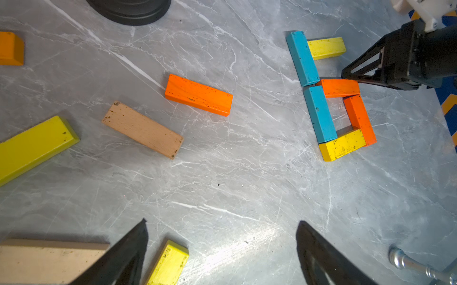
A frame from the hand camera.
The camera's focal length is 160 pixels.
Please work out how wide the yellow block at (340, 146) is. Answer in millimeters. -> 29 millimeters
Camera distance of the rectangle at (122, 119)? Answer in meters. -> 0.185 meters
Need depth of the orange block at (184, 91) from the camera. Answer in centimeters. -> 20.8 centimeters
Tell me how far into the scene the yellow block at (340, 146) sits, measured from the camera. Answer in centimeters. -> 26.7 centimeters
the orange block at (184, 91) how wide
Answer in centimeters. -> 3.1 centimeters
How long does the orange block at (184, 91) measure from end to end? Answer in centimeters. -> 8.7 centimeters
